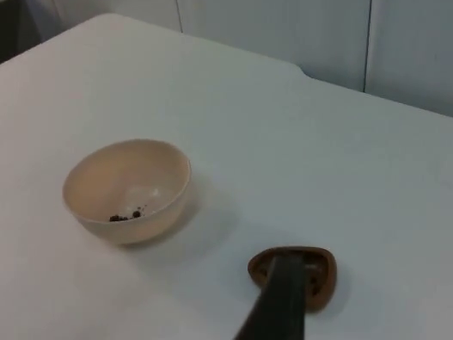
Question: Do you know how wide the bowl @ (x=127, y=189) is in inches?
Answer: 5.4

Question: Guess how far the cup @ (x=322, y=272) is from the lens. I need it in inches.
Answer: 21.3

